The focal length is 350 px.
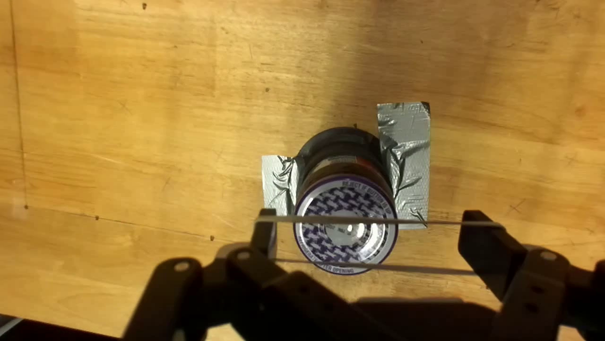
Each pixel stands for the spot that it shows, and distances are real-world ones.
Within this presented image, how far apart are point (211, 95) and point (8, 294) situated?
0.36 meters

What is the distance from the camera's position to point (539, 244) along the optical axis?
340mm

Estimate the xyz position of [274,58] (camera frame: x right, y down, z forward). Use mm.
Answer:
(-29, -109, 335)

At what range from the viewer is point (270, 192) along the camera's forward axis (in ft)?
1.19

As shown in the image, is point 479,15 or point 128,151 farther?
point 128,151

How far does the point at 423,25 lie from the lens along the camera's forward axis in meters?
0.31

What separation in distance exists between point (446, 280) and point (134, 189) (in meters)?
0.35

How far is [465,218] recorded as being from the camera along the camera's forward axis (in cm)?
15.9

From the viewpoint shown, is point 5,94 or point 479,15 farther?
point 5,94

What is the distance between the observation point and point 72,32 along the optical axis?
35.2 centimetres

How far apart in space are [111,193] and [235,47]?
0.694 ft

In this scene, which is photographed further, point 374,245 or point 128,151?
point 128,151

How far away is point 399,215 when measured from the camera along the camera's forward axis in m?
0.35

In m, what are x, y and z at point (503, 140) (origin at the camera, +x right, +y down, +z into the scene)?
(0.187, -0.030, 0.326)

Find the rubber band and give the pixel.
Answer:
[426,222]

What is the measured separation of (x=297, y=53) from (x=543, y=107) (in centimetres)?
23.1

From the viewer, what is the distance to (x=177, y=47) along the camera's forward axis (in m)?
0.34

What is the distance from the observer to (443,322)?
8.7 centimetres
